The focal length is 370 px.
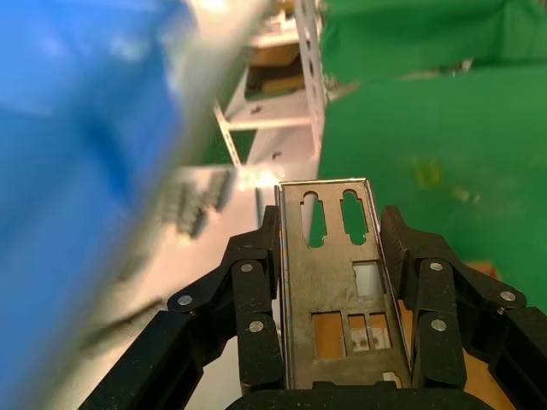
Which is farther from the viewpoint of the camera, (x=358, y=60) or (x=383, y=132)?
(x=358, y=60)

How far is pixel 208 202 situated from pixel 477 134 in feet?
1.54

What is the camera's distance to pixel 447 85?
63.8 cm

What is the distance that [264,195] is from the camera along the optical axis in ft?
2.29

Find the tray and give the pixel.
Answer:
[27,214]

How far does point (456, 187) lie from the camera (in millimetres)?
478

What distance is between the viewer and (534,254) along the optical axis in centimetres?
39.0

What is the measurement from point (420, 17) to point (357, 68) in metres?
0.24

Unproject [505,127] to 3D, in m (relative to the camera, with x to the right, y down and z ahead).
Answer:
(0.354, -0.118, 0.537)

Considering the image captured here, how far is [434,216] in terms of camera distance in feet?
1.48

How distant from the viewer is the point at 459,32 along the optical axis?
1098 millimetres

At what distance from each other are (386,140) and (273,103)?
1.13m

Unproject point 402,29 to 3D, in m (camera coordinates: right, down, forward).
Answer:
(0.402, -0.549, 1.131)

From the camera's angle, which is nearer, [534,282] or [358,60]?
[534,282]

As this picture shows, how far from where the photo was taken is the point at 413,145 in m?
0.55

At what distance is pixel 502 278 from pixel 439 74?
43.3 cm

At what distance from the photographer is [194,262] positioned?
0.62 m
